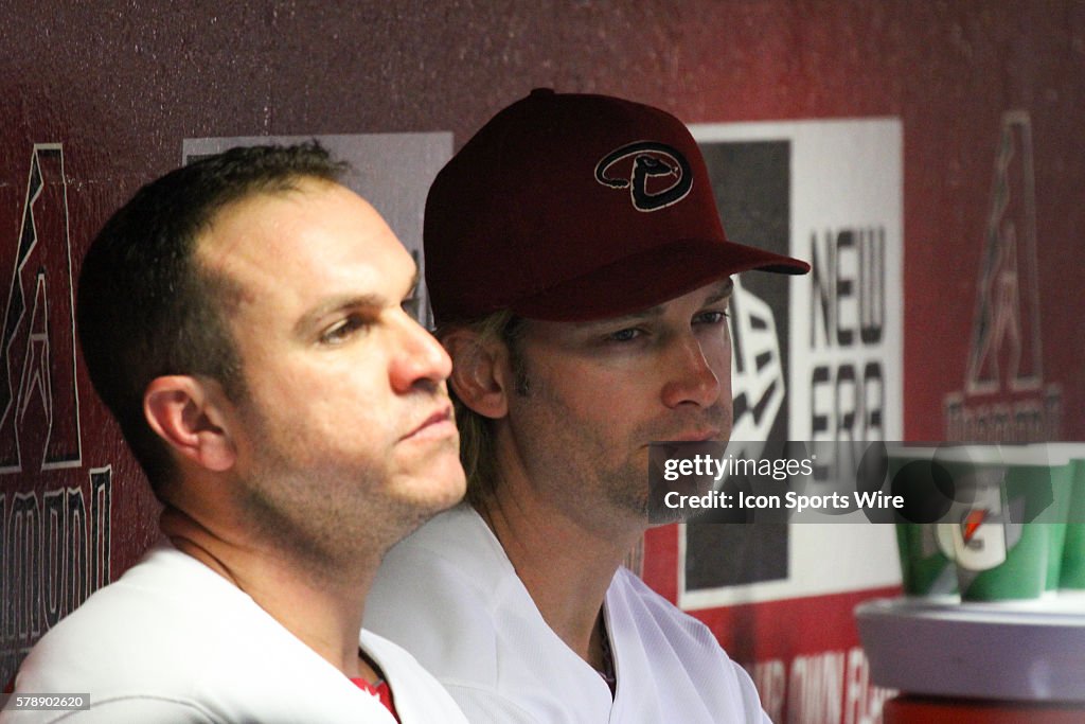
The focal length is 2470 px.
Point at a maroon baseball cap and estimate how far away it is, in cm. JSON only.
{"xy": [576, 216], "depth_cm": 153.7}
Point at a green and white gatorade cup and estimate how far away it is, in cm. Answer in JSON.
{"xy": [1000, 521], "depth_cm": 184.5}
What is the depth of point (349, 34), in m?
1.68
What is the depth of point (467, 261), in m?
1.55
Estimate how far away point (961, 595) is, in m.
1.86
